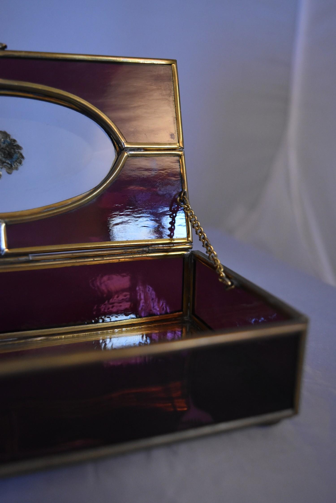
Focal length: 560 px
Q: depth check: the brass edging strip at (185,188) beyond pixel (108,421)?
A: yes
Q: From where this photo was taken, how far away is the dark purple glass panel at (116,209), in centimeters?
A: 28.5 cm
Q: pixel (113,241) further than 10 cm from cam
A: yes
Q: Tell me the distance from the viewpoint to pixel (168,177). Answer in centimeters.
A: 29.4 cm
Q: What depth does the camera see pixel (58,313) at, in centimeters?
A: 28.4 cm
